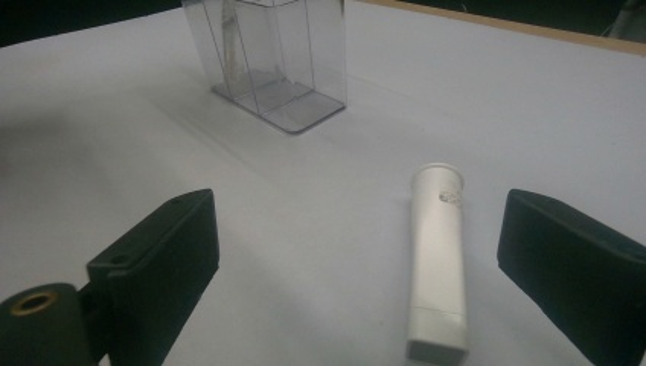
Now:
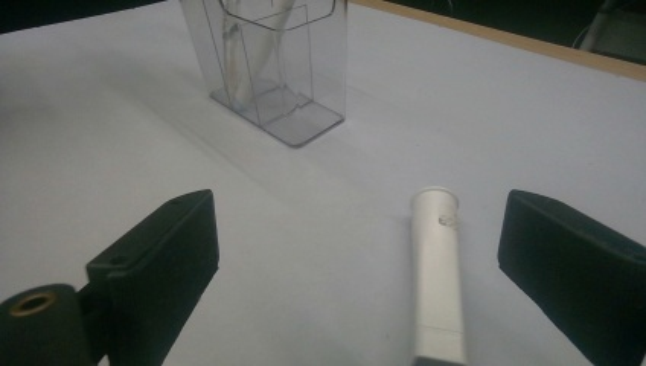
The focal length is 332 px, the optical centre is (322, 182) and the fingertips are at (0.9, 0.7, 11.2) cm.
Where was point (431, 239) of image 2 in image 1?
[430, 217]
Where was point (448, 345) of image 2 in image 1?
[446, 328]
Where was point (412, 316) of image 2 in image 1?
[408, 300]
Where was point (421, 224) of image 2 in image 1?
[420, 203]
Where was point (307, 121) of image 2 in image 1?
[306, 109]
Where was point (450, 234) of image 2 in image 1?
[452, 211]
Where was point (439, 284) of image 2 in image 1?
[438, 263]
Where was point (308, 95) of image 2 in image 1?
[309, 85]
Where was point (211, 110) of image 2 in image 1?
[211, 103]
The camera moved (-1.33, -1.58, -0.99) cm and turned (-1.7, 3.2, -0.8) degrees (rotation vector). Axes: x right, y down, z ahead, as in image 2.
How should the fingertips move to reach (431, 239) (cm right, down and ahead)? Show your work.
In image 1: (430, 217)
Lens distortion: small
Without the rotation = (430, 217) rotated by (1.7, -3.2, 0.8) degrees = (409, 208)
Parallax in y = 208 - 239 = -31 px
Pixels from centre = 208 - 182 = 26 px
Depth = (focal length · move down - pixels from centre · move ahead) / parallax = (332 · (-1.58) - 26 · (-0.99)) / (-31) = (-524.56 - (-25.74)) / (-31) = -498.82 / (-31) = 16.1 cm
Right of the camera = (x - centre x) · depth / focal length = (431 - 322) · 16.1 / 332 = 5.3 cm
Down from the camera = (y - centre y) · depth / focal length = (239 - 182) · 16.1 / 332 = 2.8 cm
Offset = (right, down, depth) - fingertips = (5.3, 2.8, 16.1) - (0.9, 0.7, 11.2) = (4.4, 2.1, 4.9) cm
Between the fingers? no
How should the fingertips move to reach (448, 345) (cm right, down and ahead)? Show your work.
In image 1: (446, 328)
Lens distortion: small
Without the rotation = (446, 328) rotated by (1.7, -3.2, 0.8) degrees = (422, 315)
Parallax in y = 315 - 345 = -30 px
Pixels from centre = 315 - 182 = 133 px
Depth = (focal length · move down - pixels from centre · move ahead) / parallax = (332 · (-1.58) - 133 · (-0.99)) / (-30) = (-524.56 - (-131.67)) / (-30) = -392.89 / (-30) = 13.1 cm
Right of the camera = (x - centre x) · depth / focal length = (448 - 322) · 13.1 / 332 = 5.0 cm
Down from the camera = (y - centre y) · depth / focal length = (345 - 182) · 13.1 / 332 = 6.4 cm
Offset = (right, down, depth) - fingertips = (5.0, 6.4, 13.1) - (0.9, 0.7, 11.2) = (4.1, 5.7, 1.9) cm
Between the fingers? no
